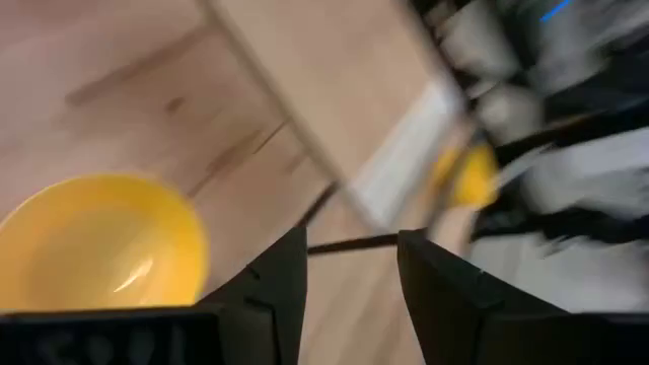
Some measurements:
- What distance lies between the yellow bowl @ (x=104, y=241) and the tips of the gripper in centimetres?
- About 22.3 centimetres
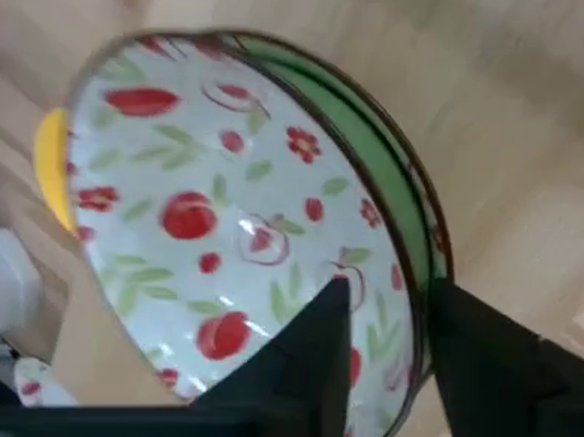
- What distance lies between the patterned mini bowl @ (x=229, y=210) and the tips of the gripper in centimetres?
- About 7.5 centimetres
